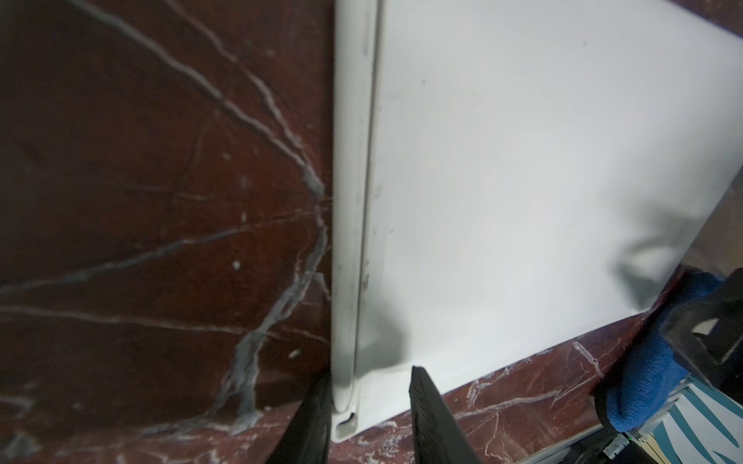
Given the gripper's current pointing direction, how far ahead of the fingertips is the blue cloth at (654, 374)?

78 millimeters

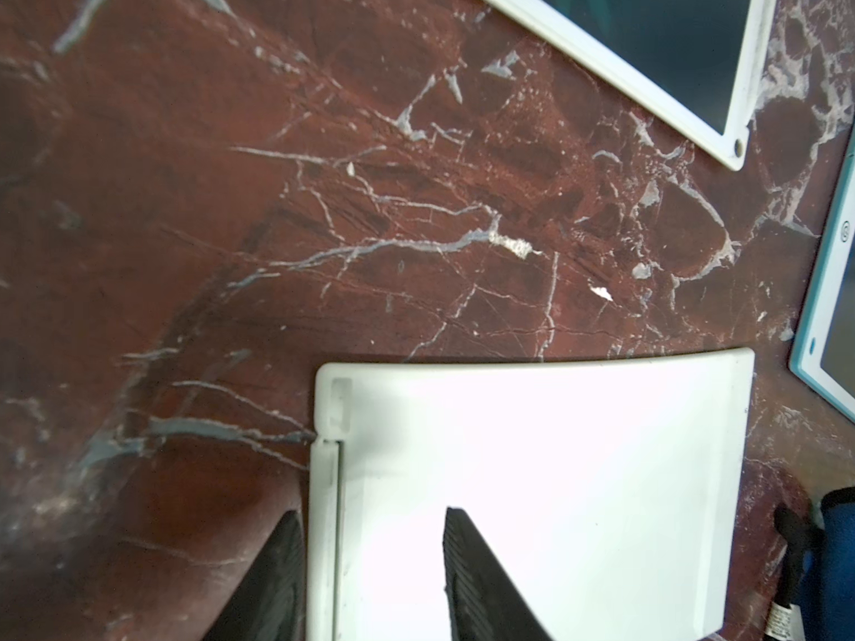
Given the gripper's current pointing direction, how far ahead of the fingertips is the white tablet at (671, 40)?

124 millimeters

